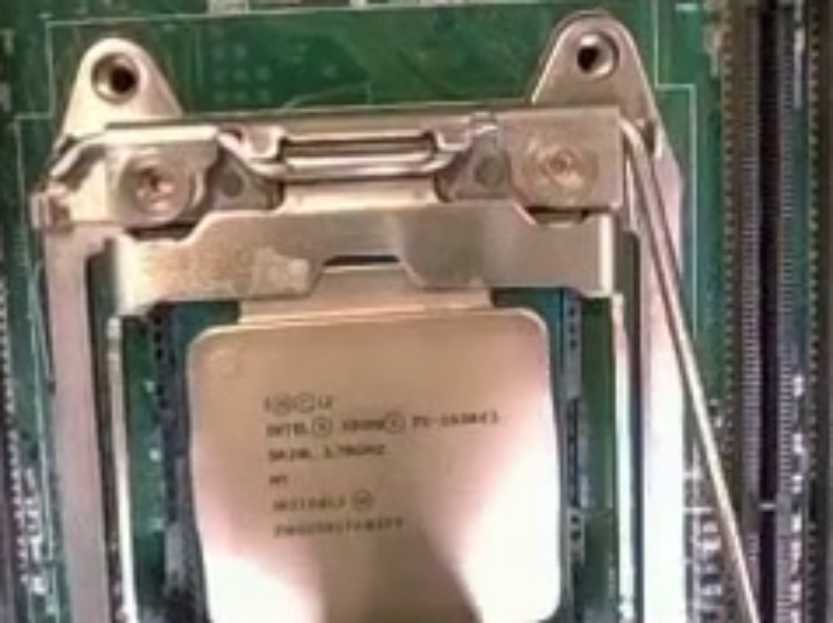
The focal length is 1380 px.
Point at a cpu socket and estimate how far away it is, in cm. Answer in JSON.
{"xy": [365, 379], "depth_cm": 16.0}
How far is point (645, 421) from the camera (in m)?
0.17
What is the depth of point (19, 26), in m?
0.16
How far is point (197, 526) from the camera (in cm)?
16.4
